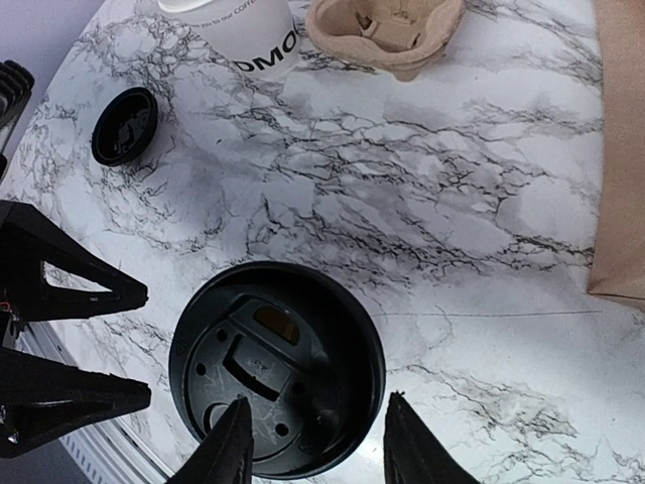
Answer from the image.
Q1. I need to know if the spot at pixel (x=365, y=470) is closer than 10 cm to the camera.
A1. No

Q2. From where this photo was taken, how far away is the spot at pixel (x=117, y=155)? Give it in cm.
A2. 32.3 cm

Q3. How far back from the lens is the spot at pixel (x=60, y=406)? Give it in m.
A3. 0.105 m

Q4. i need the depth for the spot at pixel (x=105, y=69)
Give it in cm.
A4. 38.0 cm

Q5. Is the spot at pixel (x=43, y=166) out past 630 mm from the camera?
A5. No

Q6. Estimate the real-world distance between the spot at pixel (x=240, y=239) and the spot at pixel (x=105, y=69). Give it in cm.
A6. 34.9 cm

